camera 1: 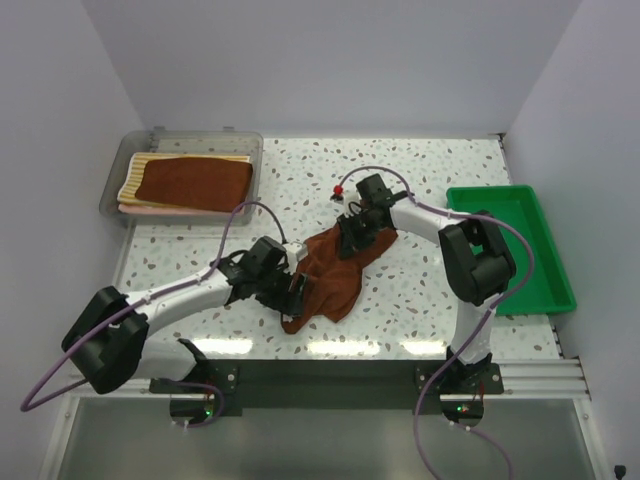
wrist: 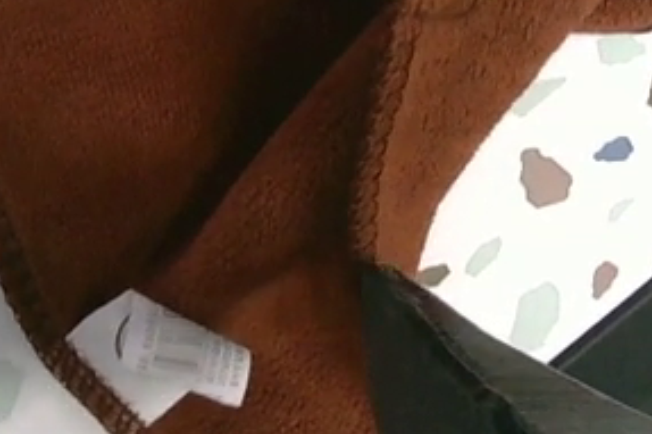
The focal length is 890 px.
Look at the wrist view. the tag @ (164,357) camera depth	16.6 cm.
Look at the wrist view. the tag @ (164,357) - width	2.1 cm.
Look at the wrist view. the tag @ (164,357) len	3.3 cm.
